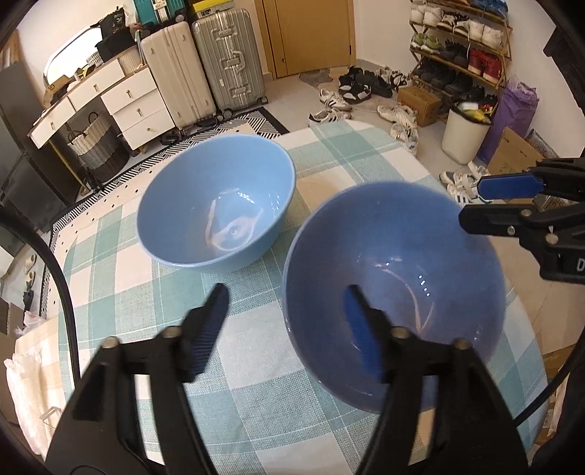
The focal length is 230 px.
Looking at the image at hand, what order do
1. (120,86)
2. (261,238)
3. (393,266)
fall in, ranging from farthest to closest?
(120,86)
(393,266)
(261,238)

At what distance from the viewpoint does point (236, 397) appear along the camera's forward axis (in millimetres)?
203

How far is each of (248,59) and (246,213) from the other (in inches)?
63.81

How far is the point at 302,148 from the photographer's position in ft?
1.396

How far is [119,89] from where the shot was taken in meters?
1.047

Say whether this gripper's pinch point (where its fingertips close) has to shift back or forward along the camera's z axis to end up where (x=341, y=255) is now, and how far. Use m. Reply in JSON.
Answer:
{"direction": "forward", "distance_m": 0.086}

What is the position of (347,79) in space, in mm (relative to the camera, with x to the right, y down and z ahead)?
(567, -1363, 1690)

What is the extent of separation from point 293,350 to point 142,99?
1.837 metres

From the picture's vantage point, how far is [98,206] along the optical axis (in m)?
1.331

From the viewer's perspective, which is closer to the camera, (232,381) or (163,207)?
(232,381)

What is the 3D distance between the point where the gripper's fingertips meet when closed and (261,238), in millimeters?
76

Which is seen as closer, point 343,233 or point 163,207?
point 343,233

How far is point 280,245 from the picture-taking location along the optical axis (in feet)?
1.020

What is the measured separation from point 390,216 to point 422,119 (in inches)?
63.03

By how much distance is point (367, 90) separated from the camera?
1581 mm

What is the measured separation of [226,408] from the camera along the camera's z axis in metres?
0.195

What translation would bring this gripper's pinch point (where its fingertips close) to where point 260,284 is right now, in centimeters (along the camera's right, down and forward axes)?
(-3.3, 4.0, 15.3)

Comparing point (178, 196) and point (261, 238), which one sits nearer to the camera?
point (261, 238)

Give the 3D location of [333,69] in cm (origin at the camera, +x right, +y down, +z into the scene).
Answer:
(57.0, -191.2, 218.3)

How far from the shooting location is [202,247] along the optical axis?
300 mm

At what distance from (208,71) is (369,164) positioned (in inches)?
61.52

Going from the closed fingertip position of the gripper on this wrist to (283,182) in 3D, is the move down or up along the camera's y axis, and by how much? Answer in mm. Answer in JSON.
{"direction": "up", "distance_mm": 86}

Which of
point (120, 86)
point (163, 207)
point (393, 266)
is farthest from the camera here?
point (120, 86)

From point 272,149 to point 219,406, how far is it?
32.8 cm

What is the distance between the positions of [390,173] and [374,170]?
0.098 feet

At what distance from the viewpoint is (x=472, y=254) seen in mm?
161

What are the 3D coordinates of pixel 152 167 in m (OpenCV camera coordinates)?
(-1.025, -0.453, 1.450)
